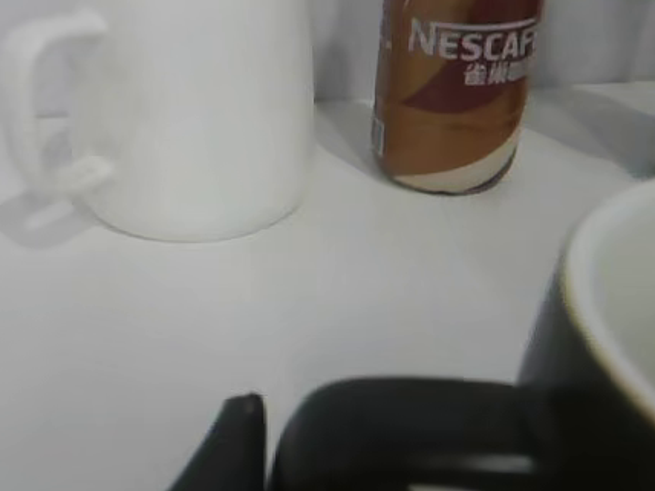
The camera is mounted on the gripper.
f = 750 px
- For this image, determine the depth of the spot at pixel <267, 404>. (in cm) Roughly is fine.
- 19 cm.
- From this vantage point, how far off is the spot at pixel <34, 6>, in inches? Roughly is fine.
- 13 in.
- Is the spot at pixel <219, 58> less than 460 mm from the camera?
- Yes.
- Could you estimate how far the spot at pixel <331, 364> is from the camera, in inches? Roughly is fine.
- 8 in.
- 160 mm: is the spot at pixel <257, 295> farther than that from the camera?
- Yes.
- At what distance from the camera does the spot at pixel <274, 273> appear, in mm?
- 243 mm.
